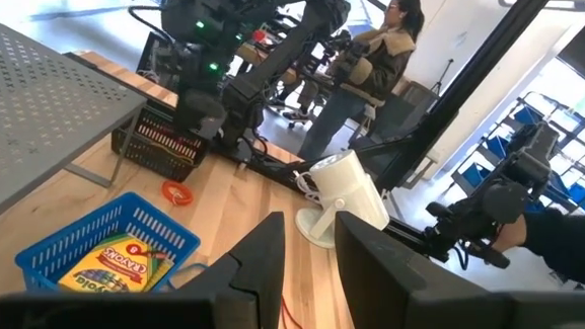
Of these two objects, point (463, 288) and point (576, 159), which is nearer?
point (463, 288)

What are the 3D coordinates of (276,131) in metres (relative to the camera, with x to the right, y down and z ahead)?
(-0.157, -0.316, 3.129)

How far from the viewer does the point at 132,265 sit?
0.362m

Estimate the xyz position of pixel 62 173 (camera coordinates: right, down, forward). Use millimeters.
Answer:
(-324, 13, 449)

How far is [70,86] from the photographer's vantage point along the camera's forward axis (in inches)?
13.62

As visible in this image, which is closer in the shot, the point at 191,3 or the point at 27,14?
the point at 191,3

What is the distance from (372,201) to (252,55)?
4.808 feet

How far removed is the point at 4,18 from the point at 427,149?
2979 millimetres

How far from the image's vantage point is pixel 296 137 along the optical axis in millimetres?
3270

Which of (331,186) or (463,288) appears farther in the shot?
(331,186)

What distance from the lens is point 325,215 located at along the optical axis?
0.598 metres

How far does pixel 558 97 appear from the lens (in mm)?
4180

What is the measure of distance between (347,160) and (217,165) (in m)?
0.269

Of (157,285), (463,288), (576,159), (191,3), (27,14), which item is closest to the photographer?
(463,288)

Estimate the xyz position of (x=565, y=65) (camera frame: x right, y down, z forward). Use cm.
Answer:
(331.2, -120.6, 406.2)

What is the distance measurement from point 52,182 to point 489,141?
5.086m

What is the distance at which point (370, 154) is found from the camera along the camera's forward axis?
729 mm

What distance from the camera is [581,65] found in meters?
4.023

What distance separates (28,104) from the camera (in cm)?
29.0

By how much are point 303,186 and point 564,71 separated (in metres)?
4.848

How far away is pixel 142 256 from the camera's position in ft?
1.246

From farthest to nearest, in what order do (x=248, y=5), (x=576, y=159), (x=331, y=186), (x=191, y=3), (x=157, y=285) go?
(x=576, y=159) > (x=331, y=186) > (x=248, y=5) > (x=191, y=3) > (x=157, y=285)

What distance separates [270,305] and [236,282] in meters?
0.013
